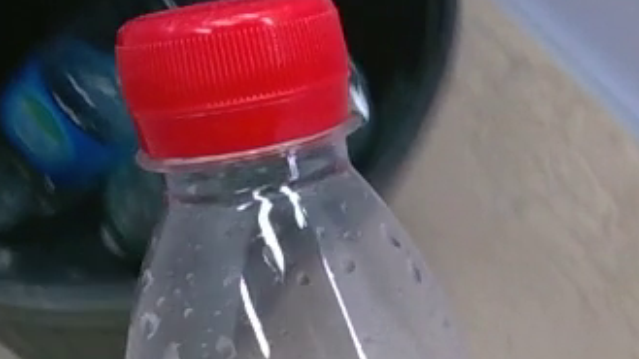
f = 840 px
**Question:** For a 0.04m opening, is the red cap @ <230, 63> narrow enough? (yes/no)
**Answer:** yes

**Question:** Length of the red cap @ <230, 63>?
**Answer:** 0.031m

